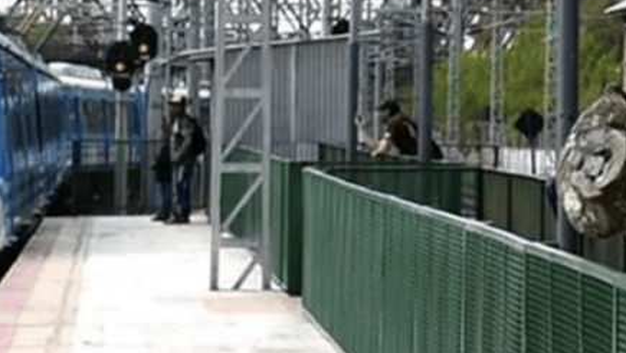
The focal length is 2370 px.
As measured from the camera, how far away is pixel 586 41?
216ft

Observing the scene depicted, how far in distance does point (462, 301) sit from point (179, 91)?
37.2 m

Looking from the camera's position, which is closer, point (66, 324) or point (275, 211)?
point (66, 324)

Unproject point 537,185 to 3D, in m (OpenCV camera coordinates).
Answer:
(1.69, 0.06, 17.81)

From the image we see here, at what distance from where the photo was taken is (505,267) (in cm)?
975

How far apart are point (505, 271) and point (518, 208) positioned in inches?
341

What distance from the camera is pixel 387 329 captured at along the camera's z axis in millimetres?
14009

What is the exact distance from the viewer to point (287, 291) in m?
22.1

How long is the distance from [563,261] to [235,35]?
45.3m

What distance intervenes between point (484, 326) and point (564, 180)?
1.00 meters

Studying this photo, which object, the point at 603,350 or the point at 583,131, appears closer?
the point at 603,350

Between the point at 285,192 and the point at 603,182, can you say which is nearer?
the point at 603,182

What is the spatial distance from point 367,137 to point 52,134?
5015mm

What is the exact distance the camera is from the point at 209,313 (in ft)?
67.1

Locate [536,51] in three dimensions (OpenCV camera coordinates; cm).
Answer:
(712, -400, 7565)

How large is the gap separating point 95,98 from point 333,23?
21.0 feet

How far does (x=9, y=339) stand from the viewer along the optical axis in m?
18.1

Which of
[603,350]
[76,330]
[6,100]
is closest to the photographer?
[603,350]

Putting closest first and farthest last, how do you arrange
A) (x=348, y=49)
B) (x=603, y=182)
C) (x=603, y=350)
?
(x=603, y=350)
(x=603, y=182)
(x=348, y=49)

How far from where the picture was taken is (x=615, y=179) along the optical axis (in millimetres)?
10680

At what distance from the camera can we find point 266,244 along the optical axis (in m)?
22.3

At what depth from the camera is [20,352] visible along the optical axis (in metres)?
17.1

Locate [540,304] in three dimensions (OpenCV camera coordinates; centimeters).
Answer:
(86, 49, 899)
